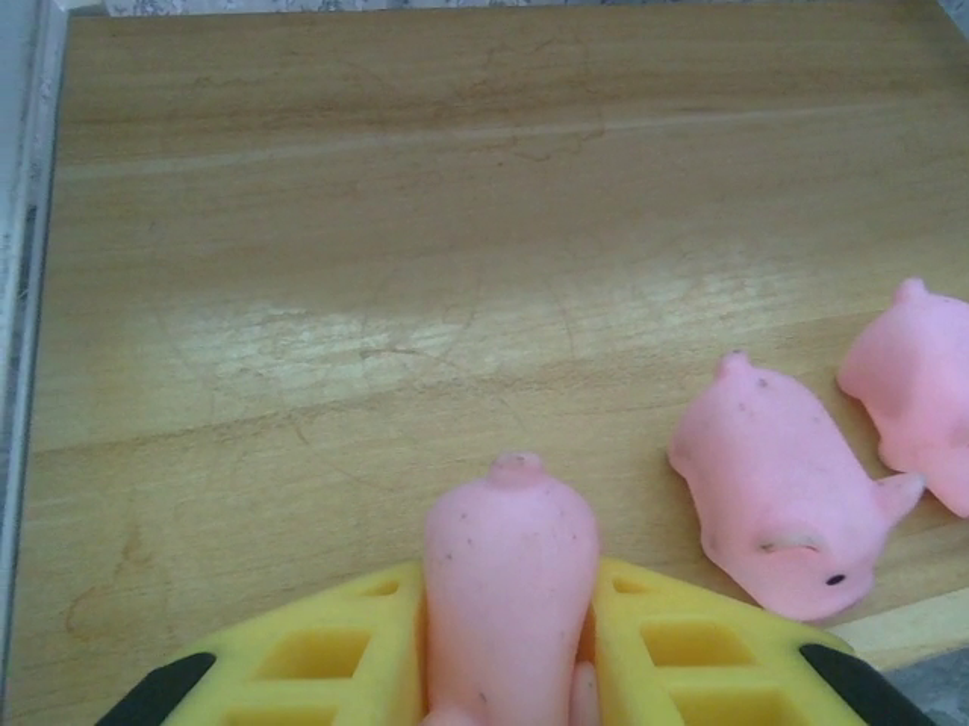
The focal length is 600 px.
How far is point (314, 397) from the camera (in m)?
0.123
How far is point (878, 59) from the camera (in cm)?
19.8
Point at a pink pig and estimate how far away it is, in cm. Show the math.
Position in the image: (510, 552)
Opposite edges: (427, 589), (592, 589)
Size in pixels = 592 - 427 = 165 px
Real size ≈ 2.1 cm
Depth = focal length · real size / size in pixels = 600 · 2.1 / 165 = 7.6 cm
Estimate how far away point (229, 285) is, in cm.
13.2
